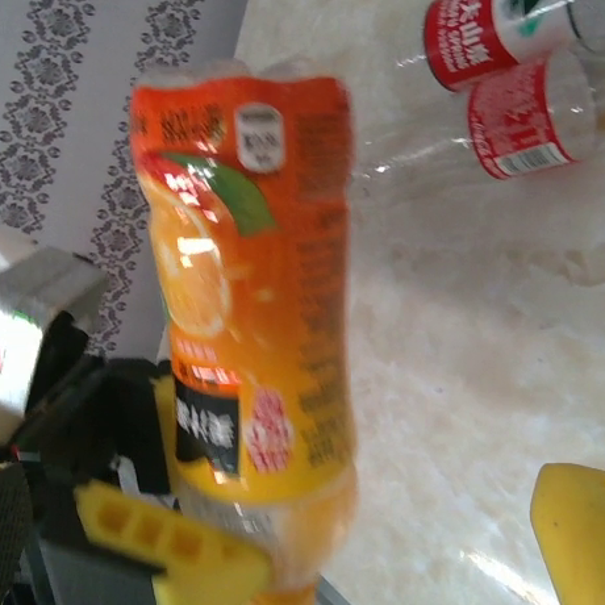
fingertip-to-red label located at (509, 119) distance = 0.258 m.
